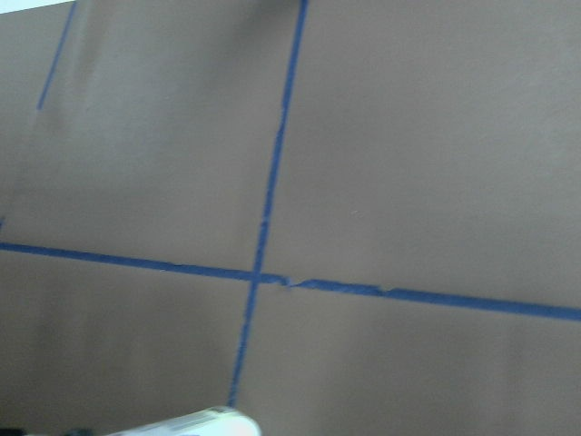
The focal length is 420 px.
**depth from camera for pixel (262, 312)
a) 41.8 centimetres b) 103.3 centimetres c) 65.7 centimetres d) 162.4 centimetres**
a

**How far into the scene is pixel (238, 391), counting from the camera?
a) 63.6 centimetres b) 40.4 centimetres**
b

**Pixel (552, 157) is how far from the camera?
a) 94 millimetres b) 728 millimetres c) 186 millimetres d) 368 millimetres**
d

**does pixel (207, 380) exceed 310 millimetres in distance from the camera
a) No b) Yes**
b

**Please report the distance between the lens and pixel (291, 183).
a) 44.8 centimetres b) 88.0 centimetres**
a

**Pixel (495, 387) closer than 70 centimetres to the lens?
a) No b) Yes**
b

